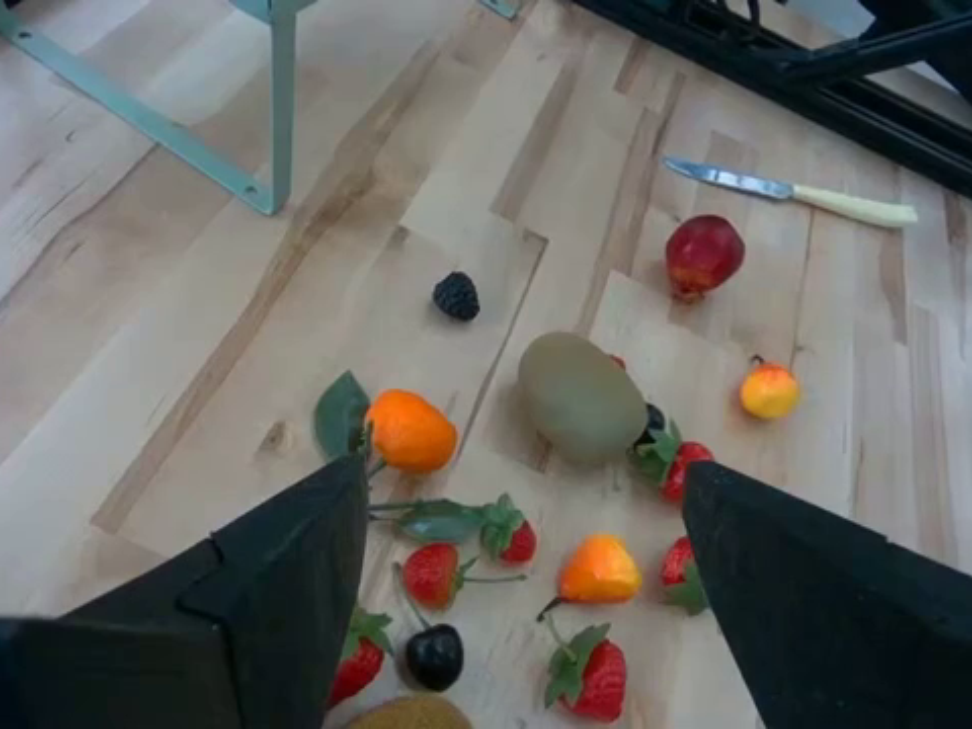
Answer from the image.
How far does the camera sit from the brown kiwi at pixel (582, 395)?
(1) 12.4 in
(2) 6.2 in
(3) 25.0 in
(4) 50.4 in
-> (1) 12.4 in
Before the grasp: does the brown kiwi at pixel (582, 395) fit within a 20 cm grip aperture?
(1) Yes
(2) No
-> (1) Yes
